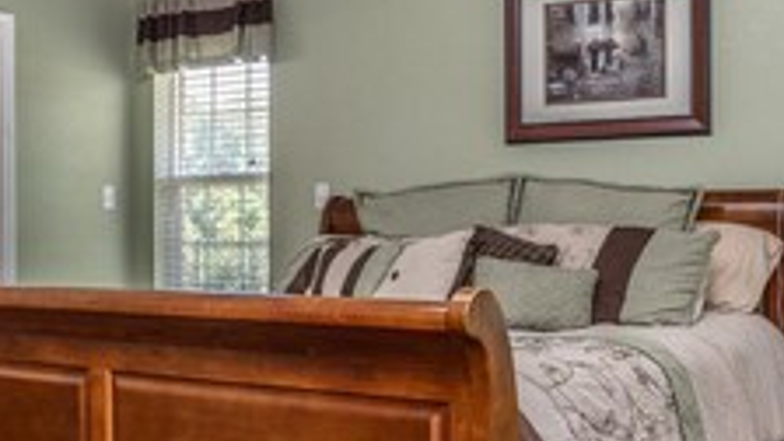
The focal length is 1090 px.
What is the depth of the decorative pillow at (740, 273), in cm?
372.7
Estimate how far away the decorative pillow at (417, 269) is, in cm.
374.8
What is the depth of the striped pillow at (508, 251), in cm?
372.1
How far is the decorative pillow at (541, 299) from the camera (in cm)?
346.3
